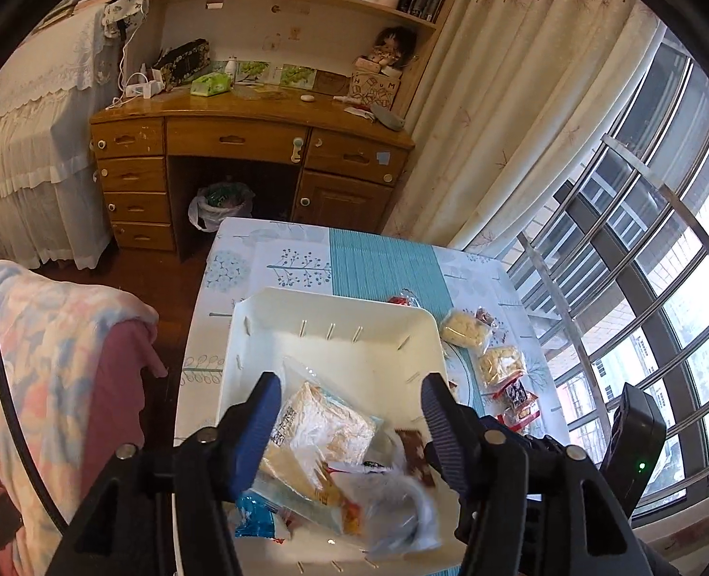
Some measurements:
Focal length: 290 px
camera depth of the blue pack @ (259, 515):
19 cm
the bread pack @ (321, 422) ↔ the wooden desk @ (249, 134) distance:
87 cm
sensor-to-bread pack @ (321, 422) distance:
26 cm
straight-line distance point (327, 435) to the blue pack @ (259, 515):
10 cm
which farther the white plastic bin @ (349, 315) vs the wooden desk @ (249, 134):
the wooden desk
